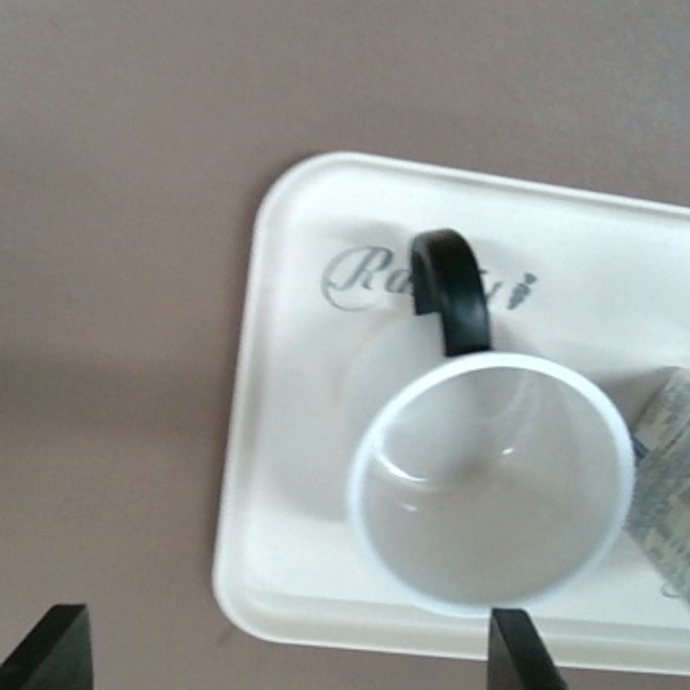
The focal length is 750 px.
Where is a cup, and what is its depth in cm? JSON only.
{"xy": [491, 477], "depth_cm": 32.7}
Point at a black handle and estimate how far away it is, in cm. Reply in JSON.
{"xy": [448, 285], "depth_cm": 23.5}
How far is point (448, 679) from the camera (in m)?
0.372
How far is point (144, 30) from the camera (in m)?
0.270
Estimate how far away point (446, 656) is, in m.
0.368
